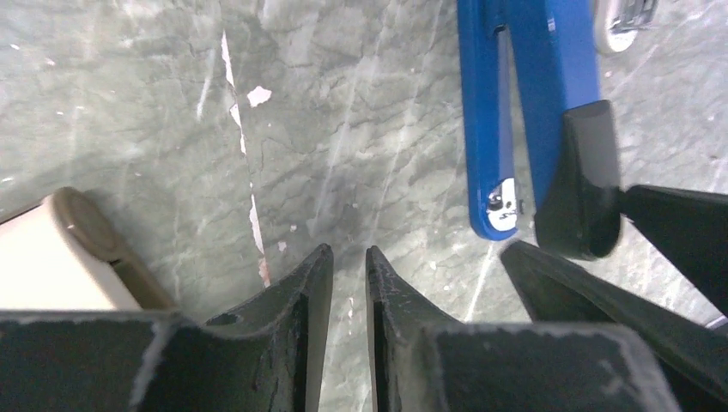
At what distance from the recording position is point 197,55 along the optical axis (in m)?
0.125

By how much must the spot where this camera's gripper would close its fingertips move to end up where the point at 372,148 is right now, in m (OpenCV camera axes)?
(0.010, -0.044, 0.012)

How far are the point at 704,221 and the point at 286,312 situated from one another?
156mm

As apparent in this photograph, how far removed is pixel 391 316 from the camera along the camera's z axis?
0.077m

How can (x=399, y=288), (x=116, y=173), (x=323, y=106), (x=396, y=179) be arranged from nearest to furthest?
(x=399, y=288)
(x=116, y=173)
(x=323, y=106)
(x=396, y=179)

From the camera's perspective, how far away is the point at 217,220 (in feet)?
0.463

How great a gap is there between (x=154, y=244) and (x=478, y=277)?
16.3 cm

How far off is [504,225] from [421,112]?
75 millimetres

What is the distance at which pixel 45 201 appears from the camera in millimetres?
101

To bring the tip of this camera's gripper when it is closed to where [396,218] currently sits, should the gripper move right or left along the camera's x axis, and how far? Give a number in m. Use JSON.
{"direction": "right", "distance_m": 0.022}

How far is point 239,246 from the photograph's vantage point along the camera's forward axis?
5.80 inches

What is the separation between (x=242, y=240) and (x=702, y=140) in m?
0.340

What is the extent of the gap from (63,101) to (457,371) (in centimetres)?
13.7

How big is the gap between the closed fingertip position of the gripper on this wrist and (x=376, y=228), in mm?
28

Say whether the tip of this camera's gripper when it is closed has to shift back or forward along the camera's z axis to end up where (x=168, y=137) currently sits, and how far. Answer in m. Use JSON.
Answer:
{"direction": "back", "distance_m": 0.022}

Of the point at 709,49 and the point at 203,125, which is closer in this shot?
the point at 203,125

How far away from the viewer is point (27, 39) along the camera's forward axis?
10.6cm

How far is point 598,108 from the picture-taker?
0.454 feet

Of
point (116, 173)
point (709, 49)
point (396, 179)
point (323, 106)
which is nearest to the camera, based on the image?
point (116, 173)

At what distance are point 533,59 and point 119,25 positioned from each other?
144mm

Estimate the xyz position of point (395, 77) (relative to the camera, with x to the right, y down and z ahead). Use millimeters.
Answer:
(14, -56, 158)

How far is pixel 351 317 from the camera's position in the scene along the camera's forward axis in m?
0.179

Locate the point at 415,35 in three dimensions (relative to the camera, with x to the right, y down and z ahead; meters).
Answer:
(0.023, -0.074, 0.157)

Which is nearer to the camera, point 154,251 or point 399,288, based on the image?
point 399,288

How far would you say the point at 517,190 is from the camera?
0.206 meters

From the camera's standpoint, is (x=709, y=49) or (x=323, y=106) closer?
(x=323, y=106)

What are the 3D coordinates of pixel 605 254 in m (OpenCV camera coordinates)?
(0.099, 0.019, 0.150)
